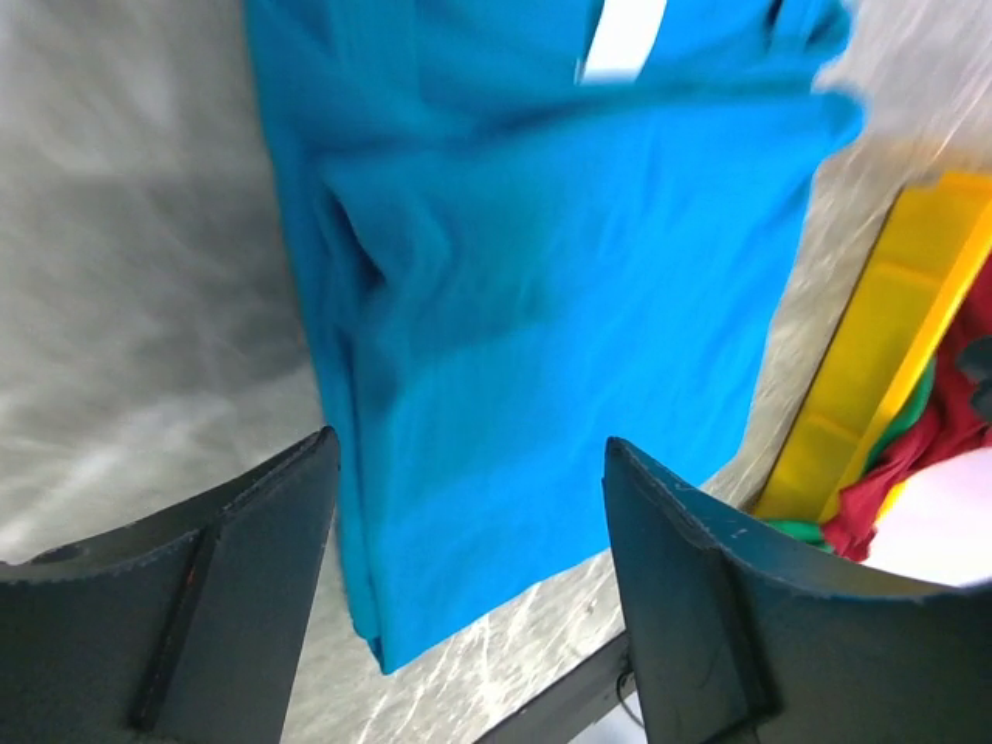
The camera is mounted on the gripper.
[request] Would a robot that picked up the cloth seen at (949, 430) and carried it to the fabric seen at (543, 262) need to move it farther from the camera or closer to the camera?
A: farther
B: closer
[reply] B
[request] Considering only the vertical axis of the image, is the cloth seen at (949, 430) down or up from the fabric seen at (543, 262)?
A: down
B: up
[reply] A
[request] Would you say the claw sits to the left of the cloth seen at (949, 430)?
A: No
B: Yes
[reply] B
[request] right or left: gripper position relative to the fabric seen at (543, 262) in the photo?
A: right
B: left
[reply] B
